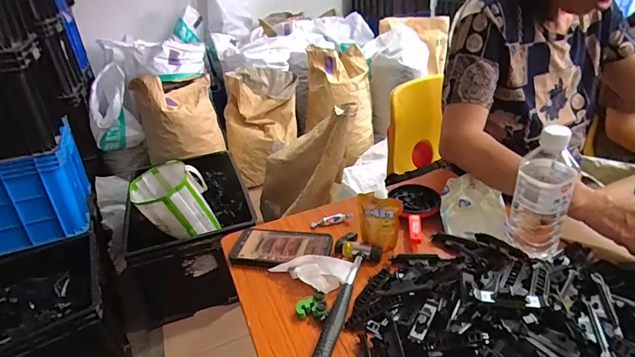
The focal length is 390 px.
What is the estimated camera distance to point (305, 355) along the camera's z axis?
0.475m

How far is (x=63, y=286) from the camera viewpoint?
4.326 ft

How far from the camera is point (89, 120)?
2.011m

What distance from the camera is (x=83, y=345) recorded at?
3.778 ft

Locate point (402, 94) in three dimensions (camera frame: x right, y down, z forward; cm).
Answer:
(23.4, -23.2, 107.0)

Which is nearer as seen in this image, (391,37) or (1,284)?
(1,284)

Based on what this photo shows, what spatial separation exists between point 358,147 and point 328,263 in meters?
1.589

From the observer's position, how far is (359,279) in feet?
1.917

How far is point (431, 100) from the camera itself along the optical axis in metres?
1.153

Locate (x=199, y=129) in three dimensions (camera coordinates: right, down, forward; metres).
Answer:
(-0.546, -0.225, 1.796)

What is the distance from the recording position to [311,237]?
2.162 ft

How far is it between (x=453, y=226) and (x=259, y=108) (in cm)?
162.3

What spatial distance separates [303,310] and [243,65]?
2.021 metres

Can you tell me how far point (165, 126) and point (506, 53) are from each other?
4.841ft

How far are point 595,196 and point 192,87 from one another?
1809mm

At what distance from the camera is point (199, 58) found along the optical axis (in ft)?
7.540

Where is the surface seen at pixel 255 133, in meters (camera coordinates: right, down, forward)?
(-0.338, -0.248, 2.135)

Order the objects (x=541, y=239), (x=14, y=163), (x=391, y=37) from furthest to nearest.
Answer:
1. (x=391, y=37)
2. (x=14, y=163)
3. (x=541, y=239)

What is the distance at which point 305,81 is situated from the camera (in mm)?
2219

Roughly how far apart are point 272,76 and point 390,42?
657mm

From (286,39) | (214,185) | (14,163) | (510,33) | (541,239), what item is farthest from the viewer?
(286,39)

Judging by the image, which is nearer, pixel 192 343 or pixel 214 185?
pixel 192 343
